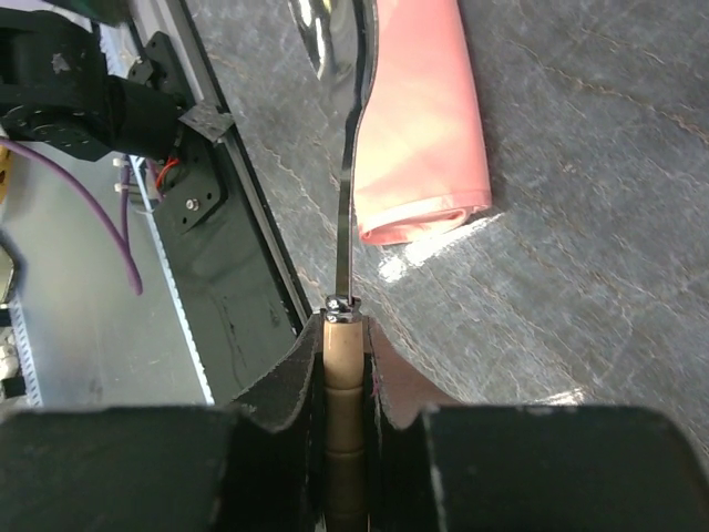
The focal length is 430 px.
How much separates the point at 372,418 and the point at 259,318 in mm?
277

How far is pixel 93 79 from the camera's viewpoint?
30.8 centimetres

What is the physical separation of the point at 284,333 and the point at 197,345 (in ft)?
0.348

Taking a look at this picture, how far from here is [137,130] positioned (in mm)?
359

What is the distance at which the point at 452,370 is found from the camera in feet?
0.875

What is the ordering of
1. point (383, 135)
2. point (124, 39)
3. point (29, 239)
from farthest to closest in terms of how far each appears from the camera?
1. point (29, 239)
2. point (124, 39)
3. point (383, 135)

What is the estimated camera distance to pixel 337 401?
0.319 ft

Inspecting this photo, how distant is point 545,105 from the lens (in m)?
0.236

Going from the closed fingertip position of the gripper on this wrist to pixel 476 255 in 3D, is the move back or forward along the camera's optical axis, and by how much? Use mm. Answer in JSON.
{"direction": "forward", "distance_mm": 109}

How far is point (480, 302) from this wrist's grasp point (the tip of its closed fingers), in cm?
13.3

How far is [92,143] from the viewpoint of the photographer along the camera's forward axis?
0.328 meters

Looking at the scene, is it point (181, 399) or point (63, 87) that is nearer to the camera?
point (63, 87)

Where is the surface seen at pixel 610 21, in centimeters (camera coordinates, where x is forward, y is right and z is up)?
(21.8, 13.2, 12.5)

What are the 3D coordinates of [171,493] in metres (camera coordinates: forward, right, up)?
(0.031, -0.013, -0.016)

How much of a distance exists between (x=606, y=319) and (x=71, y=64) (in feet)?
1.221

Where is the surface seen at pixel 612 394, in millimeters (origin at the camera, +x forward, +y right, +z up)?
(219, 133, -65)

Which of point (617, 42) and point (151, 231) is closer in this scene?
point (617, 42)

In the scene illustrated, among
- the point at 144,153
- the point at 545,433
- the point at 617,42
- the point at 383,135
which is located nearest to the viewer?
the point at 545,433

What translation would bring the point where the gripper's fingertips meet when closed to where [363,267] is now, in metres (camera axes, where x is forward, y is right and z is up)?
(0.153, 0.010, 0.020)

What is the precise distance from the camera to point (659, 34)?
0.207 meters

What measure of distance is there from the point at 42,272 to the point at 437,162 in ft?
1.938

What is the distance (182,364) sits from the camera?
16.32 inches

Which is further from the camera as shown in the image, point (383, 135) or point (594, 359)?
point (383, 135)

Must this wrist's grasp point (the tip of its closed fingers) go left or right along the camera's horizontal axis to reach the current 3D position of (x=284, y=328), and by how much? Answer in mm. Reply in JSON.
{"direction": "left", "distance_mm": 52}

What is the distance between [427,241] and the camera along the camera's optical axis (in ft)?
0.904

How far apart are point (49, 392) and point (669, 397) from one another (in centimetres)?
68.7

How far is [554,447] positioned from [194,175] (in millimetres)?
403
